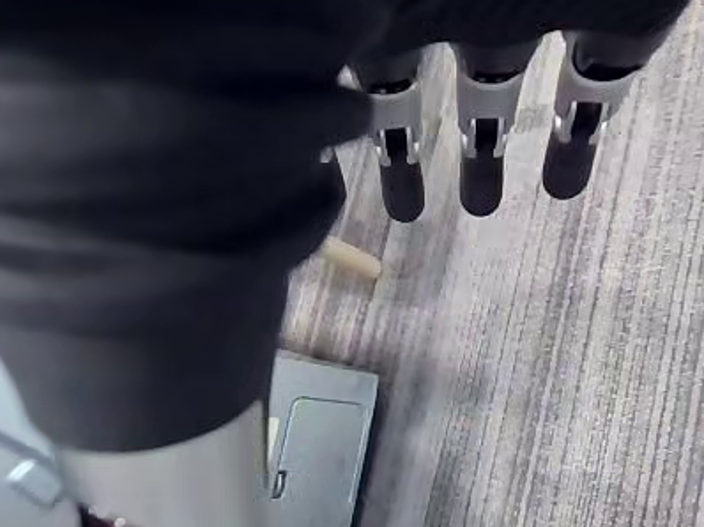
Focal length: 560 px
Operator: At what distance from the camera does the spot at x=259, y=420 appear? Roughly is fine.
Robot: About 8 cm.
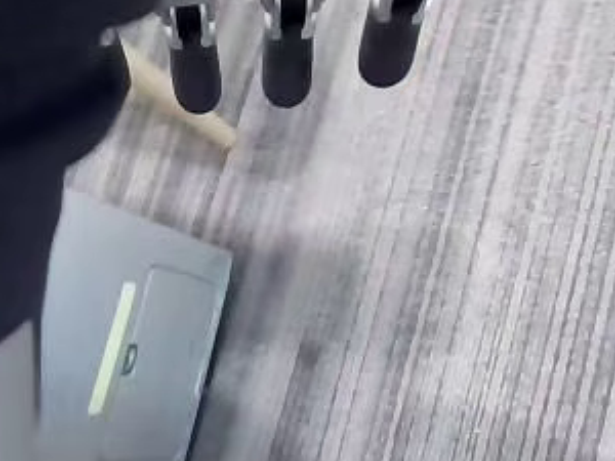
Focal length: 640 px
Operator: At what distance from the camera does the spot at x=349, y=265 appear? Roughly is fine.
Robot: About 60 cm.
